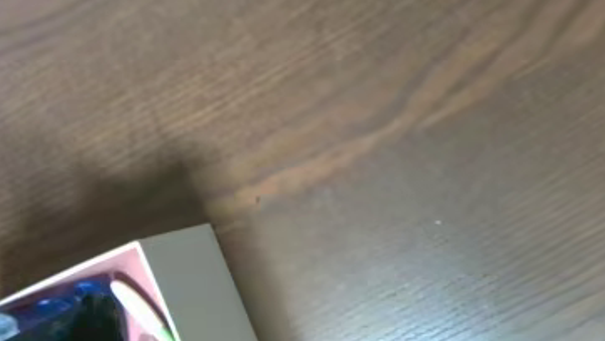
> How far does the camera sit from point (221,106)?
around 411 millimeters
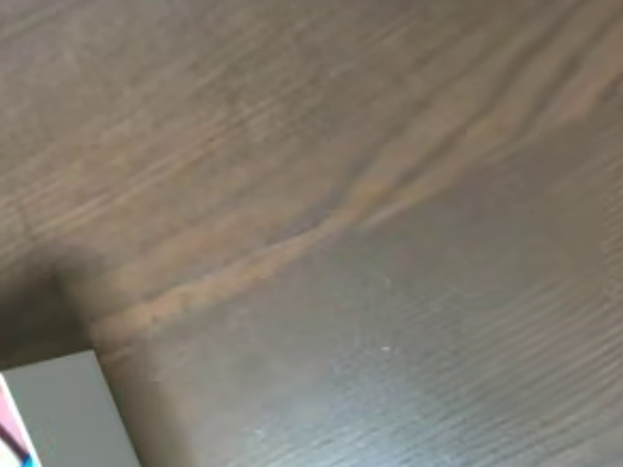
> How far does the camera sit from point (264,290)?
around 383 millimeters
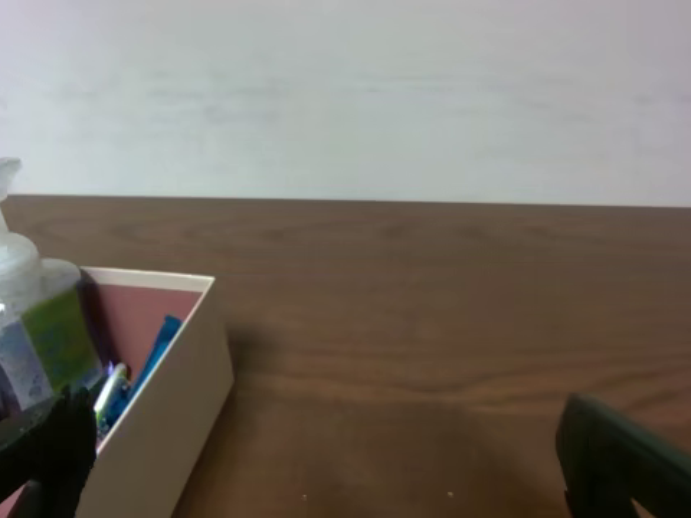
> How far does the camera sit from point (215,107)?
around 577 millimeters
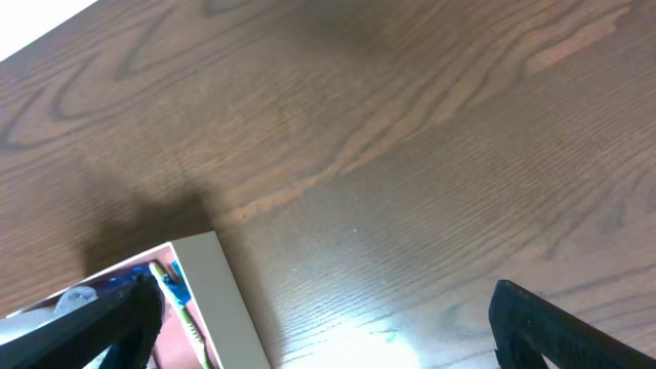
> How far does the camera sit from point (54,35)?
around 436 millimeters
